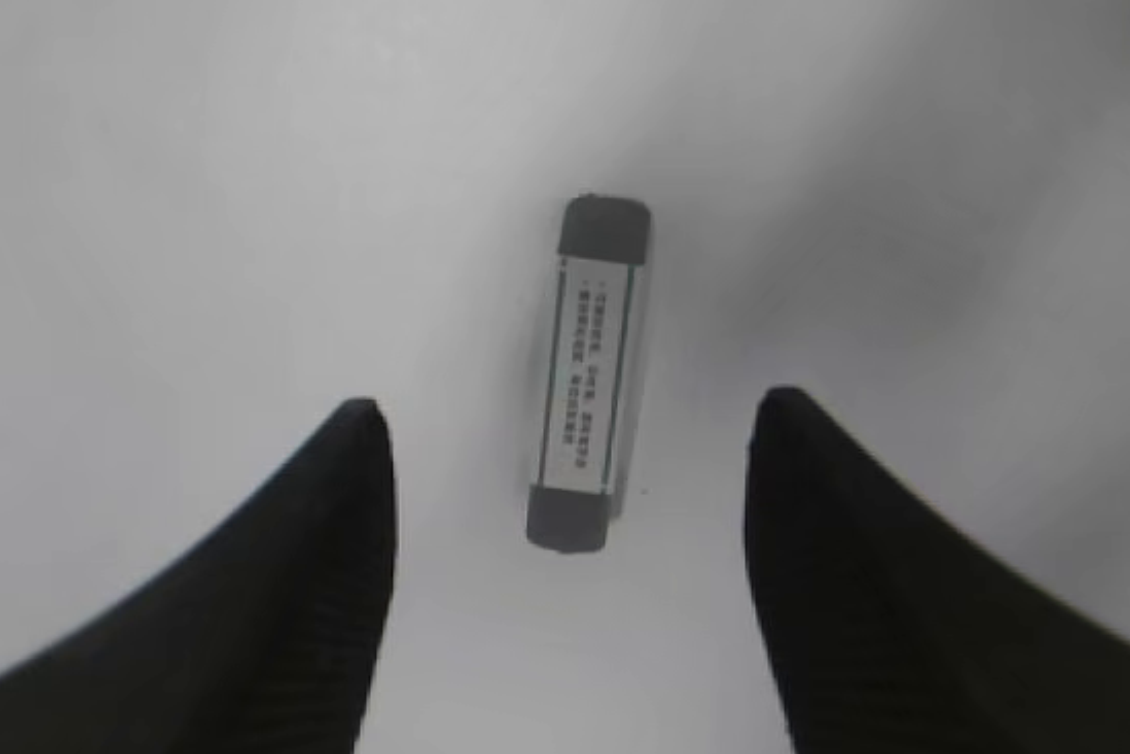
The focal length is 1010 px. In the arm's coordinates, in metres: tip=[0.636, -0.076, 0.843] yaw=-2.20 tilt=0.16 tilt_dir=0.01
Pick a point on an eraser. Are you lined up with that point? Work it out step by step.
Eraser: pixel (593, 369)
Where the gripper would land: (598, 304)
Offset right in the picture ≈ -0.001 m
Offset up in the picture ≈ -0.013 m
Picture right, in the arm's axes = (cos(yaw), sin(yaw)) = (cos(-2.20), sin(-2.20)) = (-0.589, -0.808)
Picture up, in the arm's axes = (-sin(yaw), cos(yaw)) = (0.808, -0.589)
Move = offset right · picture right + offset up · picture up = -0.001 · (-0.589, -0.808) + (-0.013) · (0.808, -0.589) = (-0.010, 0.008) m
Target = tip + move = (0.636, -0.076) + (-0.010, 0.008) = (0.626, -0.068) m
Length of the move = √((-0.010)² + 0.008²) = 0.013 m
Lined up (within 0.02 m)? 0.013 < 0.02, so yes
